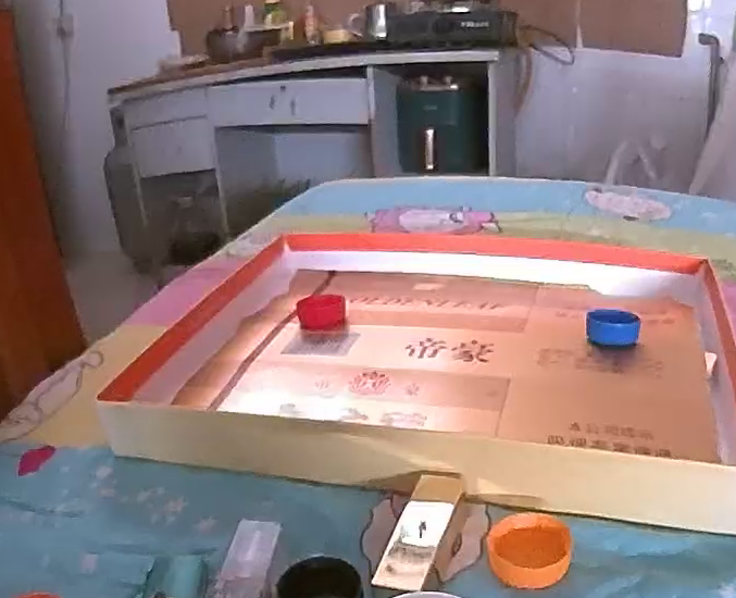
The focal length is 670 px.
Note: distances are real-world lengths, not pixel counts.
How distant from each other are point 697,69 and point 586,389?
198.6 centimetres

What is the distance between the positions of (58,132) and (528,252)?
9.391 feet

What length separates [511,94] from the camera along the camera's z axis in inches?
73.13

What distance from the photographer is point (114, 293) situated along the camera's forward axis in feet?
7.887

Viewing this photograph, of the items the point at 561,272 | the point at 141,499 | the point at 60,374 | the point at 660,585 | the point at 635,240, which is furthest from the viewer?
the point at 635,240

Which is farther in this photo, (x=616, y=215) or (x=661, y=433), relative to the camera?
(x=616, y=215)

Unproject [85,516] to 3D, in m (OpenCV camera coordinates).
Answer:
(-0.131, 0.091, 0.276)

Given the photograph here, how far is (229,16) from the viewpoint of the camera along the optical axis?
7.639 feet

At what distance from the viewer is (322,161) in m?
2.196

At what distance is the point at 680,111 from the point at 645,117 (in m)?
0.116

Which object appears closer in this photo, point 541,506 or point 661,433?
point 541,506

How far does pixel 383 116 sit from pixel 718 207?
1.323 meters

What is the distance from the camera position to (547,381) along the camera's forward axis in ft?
1.079

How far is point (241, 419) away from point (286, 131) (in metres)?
2.036

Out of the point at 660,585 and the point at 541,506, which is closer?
the point at 660,585

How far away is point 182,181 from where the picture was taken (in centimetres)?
215.6

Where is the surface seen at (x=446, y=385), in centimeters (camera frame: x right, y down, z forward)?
(3.9, 4.3, 33.5)

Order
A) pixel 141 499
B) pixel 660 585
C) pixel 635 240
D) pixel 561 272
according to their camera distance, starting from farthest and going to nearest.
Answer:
pixel 635 240
pixel 561 272
pixel 141 499
pixel 660 585

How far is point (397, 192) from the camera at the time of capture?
28.22 inches

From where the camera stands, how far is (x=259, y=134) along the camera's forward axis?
215.4 centimetres

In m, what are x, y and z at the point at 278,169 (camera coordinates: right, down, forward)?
(-0.303, -0.452, 2.261)

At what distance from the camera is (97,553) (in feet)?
0.827

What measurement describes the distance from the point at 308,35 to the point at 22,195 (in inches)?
80.06
